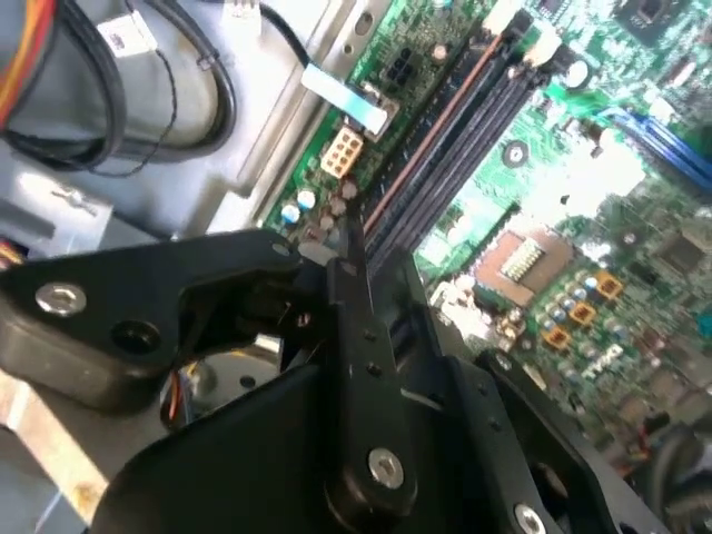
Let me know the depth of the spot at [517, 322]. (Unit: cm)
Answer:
It's 23.2 centimeters away.
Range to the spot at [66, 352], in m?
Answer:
Roughly 0.061 meters.
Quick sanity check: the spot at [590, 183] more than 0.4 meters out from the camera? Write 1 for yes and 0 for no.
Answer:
0
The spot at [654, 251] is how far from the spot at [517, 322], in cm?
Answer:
Roughly 7.5 centimeters.
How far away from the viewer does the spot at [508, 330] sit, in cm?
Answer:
Depth: 23.1 centimeters.
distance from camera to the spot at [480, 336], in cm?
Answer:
23.0 centimeters.
